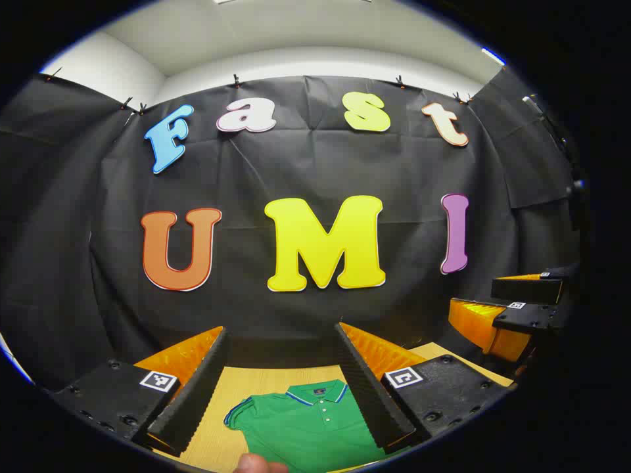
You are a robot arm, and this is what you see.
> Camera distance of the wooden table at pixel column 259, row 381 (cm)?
48.8 cm
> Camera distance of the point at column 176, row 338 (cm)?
50.8 cm
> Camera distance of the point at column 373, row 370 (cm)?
8.3 cm
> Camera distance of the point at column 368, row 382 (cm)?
7.2 cm
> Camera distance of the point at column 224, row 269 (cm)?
56.8 cm
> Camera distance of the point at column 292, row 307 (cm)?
56.8 cm
